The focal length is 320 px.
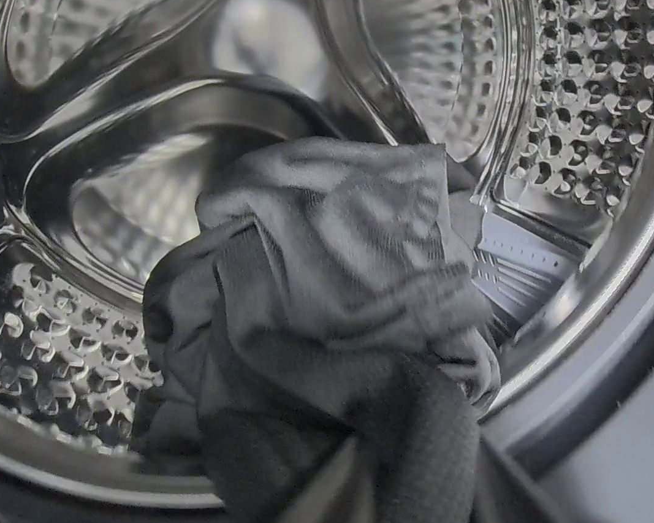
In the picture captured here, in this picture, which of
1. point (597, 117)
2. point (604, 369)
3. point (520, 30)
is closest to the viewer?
point (604, 369)

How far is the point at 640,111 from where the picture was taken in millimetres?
139

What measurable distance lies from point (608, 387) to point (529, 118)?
0.266 meters

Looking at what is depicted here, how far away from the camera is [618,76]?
0.147 metres

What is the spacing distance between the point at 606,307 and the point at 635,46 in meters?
0.206

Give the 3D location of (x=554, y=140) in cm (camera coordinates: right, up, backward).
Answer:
(19.1, 10.8, -21.8)

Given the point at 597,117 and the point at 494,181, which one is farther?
the point at 494,181

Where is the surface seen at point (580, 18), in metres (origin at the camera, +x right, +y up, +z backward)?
(0.186, 0.198, -0.158)

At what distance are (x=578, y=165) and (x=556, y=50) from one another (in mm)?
108

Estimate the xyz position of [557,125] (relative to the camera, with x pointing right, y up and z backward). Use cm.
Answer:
(19.3, 12.1, -21.4)

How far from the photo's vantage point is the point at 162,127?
0.673ft

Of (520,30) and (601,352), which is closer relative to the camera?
(601,352)

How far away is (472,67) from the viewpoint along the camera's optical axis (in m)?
0.283

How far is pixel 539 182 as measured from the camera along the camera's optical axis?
238mm

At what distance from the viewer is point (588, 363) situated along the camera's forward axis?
3.23 inches

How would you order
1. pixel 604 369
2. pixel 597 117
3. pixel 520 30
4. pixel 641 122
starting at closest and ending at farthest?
pixel 604 369
pixel 641 122
pixel 597 117
pixel 520 30

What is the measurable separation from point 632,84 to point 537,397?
23.1 cm

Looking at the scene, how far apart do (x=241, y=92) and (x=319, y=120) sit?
0.054 meters

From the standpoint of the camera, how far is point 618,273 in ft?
0.288

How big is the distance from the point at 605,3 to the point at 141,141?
1.149ft

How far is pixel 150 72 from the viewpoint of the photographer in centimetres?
18.4

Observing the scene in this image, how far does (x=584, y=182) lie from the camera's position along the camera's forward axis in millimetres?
195

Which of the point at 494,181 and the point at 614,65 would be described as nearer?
the point at 614,65
